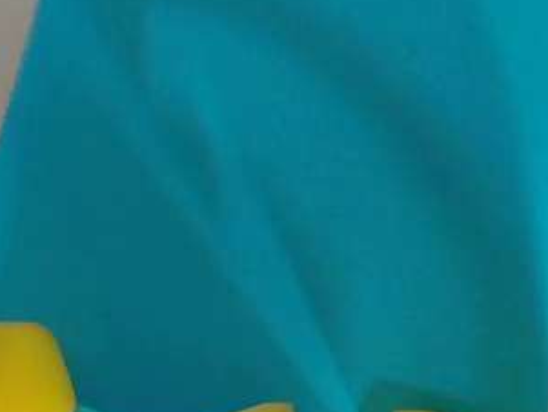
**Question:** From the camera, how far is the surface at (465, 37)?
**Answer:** 8.7 cm.

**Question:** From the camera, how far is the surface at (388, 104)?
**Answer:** 9.3 cm.

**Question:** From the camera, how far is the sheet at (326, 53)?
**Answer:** 9.9 cm.

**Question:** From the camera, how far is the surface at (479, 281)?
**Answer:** 8.8 cm.

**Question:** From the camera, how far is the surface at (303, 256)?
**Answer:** 10.3 cm.

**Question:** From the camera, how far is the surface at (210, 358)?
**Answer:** 11.4 cm.

